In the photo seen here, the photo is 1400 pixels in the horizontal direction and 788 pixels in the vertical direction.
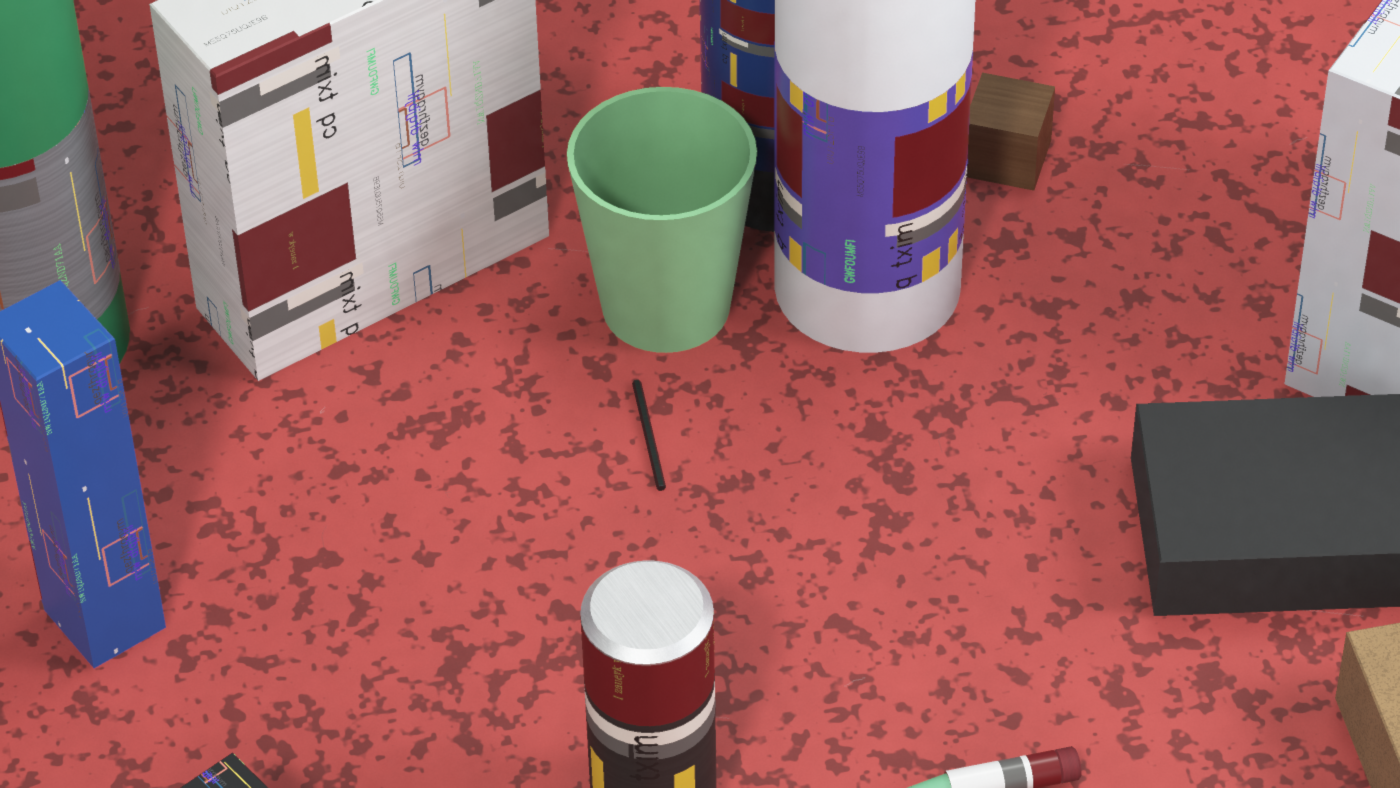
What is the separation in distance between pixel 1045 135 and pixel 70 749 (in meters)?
0.560

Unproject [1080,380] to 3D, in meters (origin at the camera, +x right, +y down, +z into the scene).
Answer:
(0.176, -0.006, 1.861)

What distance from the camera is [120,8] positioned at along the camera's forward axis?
2040 millimetres

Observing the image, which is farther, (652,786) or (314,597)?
(314,597)

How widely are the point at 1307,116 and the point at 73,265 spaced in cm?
60.8

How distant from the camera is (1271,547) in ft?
5.717

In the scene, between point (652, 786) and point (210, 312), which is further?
point (210, 312)

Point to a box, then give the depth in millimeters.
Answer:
(77, 474), 1668 millimeters

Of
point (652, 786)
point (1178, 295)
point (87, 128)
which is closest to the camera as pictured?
point (652, 786)

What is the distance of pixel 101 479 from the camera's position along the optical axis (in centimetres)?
168.0

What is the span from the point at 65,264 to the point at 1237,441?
0.528 metres

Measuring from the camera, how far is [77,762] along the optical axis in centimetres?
172.1

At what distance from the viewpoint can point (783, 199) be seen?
6.025ft

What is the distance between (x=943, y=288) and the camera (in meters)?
1.866

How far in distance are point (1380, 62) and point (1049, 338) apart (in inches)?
9.41

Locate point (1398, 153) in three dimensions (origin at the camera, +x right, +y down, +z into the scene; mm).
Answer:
(298, -103, 1719)

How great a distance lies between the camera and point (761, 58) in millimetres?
1845

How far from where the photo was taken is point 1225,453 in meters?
1.779
